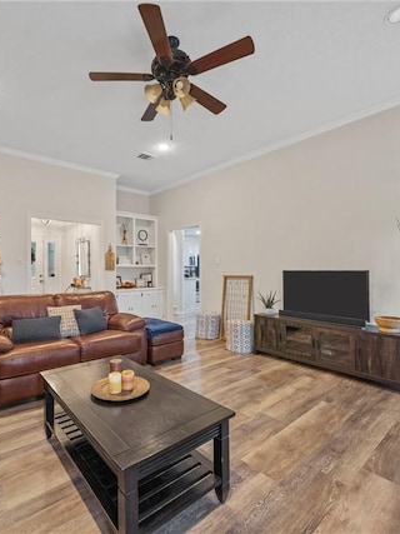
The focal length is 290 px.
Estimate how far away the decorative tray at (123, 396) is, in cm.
177.1
